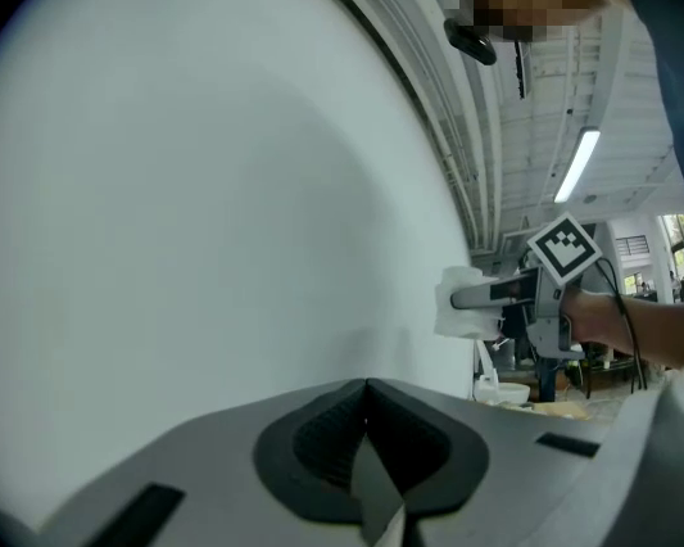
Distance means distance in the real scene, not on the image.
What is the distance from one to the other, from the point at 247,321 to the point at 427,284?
1.630ft

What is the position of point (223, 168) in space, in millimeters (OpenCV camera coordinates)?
(-94, -83, 134)

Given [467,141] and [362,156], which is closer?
[362,156]

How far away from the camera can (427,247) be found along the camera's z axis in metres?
0.578

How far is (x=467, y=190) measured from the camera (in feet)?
5.620

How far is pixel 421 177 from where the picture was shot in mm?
686

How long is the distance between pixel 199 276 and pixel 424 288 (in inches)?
19.04

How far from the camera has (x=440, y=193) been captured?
1041mm

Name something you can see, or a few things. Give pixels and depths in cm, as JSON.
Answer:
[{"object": "roll", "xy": [462, 324], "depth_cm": 22.0}]

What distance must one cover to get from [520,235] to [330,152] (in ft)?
12.286

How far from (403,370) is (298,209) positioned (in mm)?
320

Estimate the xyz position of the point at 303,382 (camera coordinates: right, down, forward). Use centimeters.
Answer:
(-3.6, 9.8, 16.0)

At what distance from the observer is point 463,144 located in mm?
1192

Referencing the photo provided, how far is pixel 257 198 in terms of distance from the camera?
156mm

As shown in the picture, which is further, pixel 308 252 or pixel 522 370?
pixel 522 370

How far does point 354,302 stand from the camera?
0.240 metres

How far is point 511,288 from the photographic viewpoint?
17.6 centimetres

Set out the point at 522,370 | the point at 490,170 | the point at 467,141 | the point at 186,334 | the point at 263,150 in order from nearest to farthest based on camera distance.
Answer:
the point at 186,334 < the point at 263,150 < the point at 467,141 < the point at 490,170 < the point at 522,370
